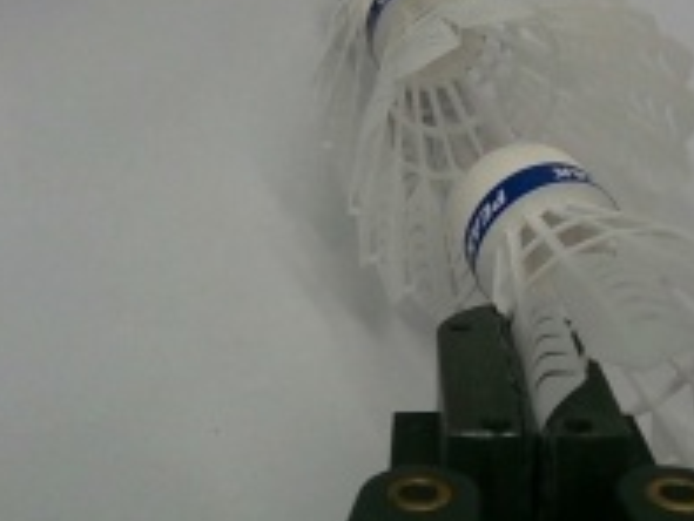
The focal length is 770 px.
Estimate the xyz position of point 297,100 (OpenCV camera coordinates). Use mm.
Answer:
(-11, -38, 189)

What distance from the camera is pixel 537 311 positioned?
95mm

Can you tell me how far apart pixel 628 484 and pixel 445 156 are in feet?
0.294

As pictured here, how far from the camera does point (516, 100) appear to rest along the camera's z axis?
0.487ft

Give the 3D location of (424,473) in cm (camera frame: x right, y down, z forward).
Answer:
(0.7, 2.0, 7.2)

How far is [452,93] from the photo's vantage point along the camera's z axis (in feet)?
0.493

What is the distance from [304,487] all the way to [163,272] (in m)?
0.054

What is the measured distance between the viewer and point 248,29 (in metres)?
0.205

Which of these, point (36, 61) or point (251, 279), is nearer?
point (251, 279)

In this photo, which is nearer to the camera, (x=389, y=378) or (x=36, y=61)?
(x=389, y=378)

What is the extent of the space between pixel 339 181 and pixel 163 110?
4.6cm

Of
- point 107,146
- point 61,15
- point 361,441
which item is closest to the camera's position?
point 361,441

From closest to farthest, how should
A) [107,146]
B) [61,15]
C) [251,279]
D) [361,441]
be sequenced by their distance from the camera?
[361,441] → [251,279] → [107,146] → [61,15]

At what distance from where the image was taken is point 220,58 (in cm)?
19.8

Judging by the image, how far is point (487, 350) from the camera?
9.1cm

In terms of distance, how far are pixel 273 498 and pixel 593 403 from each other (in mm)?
68

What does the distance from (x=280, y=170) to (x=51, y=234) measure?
0.049m

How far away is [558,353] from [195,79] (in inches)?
5.24

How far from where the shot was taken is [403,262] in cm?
15.0

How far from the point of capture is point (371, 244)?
0.514 ft

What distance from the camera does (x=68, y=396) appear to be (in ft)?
0.465

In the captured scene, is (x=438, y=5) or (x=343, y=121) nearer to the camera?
(x=438, y=5)

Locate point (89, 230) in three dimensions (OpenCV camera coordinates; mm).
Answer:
(-52, -6, 165)
